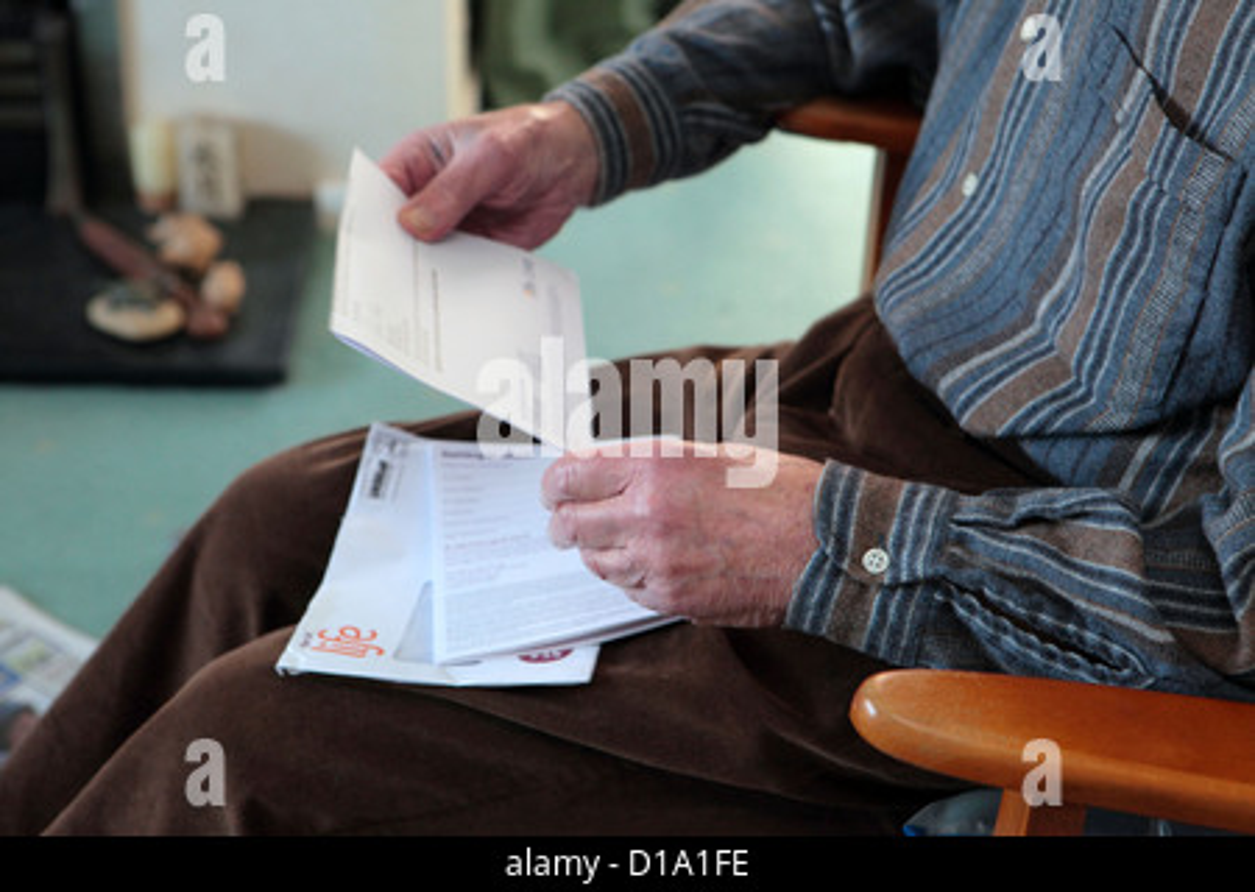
* **the shirt cuff @ (871, 561) width:** 9 centimetres.
* **lens-to-shirt cuff @ (871, 561) distance:** 107 centimetres.
